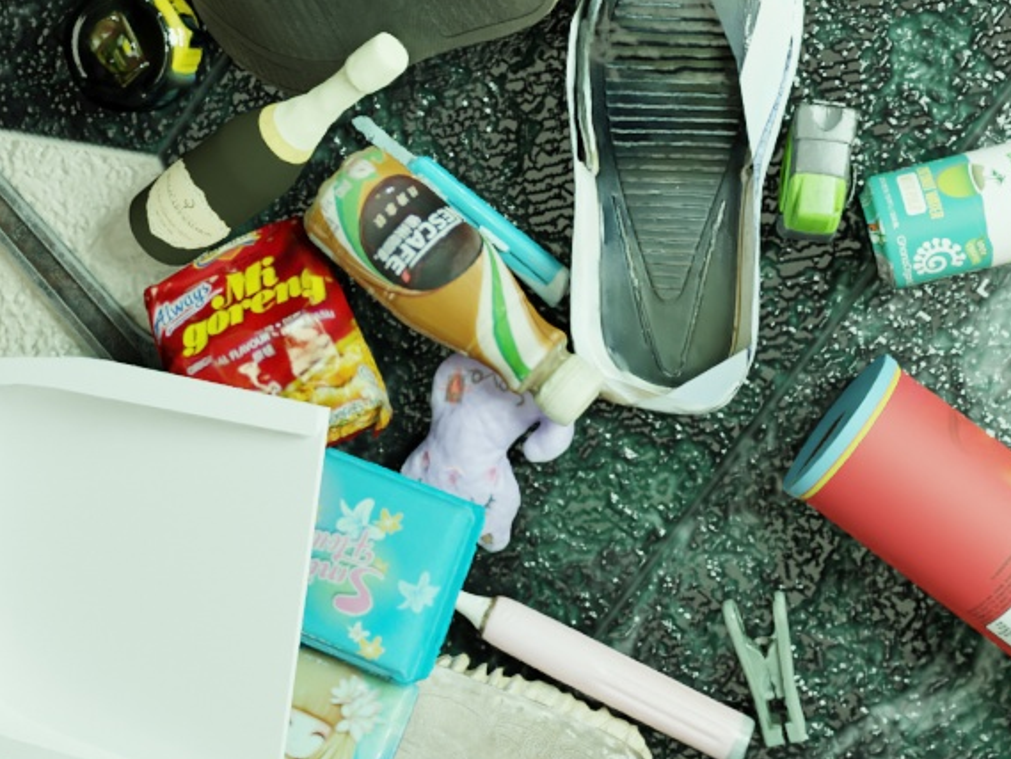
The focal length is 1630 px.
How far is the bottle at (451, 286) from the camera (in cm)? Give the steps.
Edges: (326, 179), (588, 407)
True size: about 17.1 cm
Size in pixels = sqrt((588 - 326)^2 + (407 - 179)^2) = 347 px
Depth = focal length * true size / size in pixels = 1630 * 17.1 / 347 = 80.3 cm
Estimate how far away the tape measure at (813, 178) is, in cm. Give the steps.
Edges: (825, 102), (808, 237)
True size: about 6.5 cm
Size in pixels = sqrt((825 - 808)^2 + (237 - 102)^2) = 136 px
Depth = focal length * true size / size in pixels = 1630 * 6.5 / 136 = 77.9 cm
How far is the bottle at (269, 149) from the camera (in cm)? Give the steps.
Edges: (141, 245), (406, 47)
True size: about 16.1 cm
Size in pixels = sqrt((406 - 141)^2 + (245 - 47)^2) = 331 px
Depth = focal length * true size / size in pixels = 1630 * 16.1 / 331 = 79.3 cm
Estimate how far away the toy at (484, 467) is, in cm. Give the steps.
Edges: (567, 424), (486, 551)
True size: about 7.7 cm
Size in pixels = sqrt((567 - 486)^2 + (551 - 424)^2) = 151 px
Depth = focal length * true size / size in pixels = 1630 * 7.7 / 151 = 83.1 cm
